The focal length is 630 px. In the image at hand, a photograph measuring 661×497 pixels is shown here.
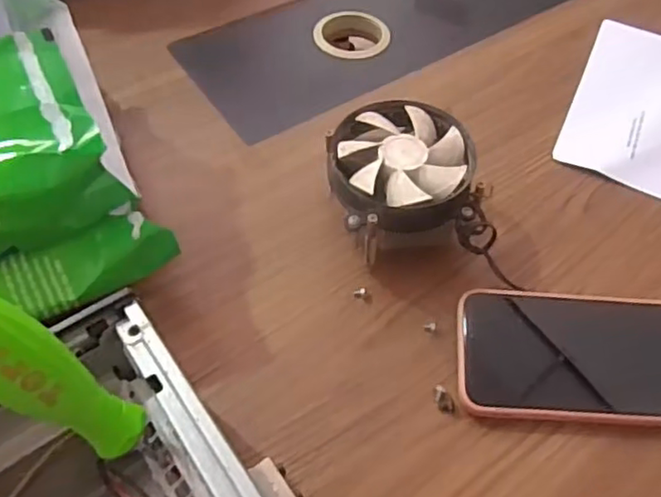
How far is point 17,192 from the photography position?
33.7 centimetres

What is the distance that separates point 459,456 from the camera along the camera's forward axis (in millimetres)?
358

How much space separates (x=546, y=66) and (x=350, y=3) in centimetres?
21.3

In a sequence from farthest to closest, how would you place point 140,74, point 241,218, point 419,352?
point 140,74 → point 241,218 → point 419,352

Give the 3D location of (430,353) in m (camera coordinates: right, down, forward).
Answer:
(0.063, 0.064, 0.393)

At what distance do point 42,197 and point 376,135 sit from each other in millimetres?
198

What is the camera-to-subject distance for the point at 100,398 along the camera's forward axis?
0.902ft

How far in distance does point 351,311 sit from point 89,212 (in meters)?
0.16

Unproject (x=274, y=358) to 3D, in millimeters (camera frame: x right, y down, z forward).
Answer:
(-32, 65, 399)

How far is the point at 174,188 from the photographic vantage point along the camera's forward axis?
473mm

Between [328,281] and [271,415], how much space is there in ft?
0.31

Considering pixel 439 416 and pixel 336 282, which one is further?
pixel 336 282

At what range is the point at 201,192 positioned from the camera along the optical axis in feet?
1.55

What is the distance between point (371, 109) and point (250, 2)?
0.27 metres

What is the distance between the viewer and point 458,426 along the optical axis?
0.37 m

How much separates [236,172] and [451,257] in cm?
17.5

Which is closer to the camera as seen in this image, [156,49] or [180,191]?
[180,191]

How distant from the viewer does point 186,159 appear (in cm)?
49.1

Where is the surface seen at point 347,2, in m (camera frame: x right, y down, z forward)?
(0.018, -0.253, 0.629)

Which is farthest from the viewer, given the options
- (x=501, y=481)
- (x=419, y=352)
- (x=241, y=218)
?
(x=241, y=218)

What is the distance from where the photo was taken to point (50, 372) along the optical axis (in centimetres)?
25.5

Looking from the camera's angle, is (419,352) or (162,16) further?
(162,16)

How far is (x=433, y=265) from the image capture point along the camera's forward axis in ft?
1.40
